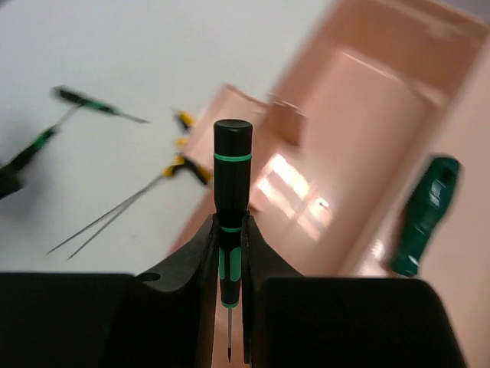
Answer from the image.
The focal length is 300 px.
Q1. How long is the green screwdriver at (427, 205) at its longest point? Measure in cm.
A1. 9.5 cm

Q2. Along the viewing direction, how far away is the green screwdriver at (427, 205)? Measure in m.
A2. 0.217 m

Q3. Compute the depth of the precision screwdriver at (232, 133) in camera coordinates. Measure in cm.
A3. 11.2 cm

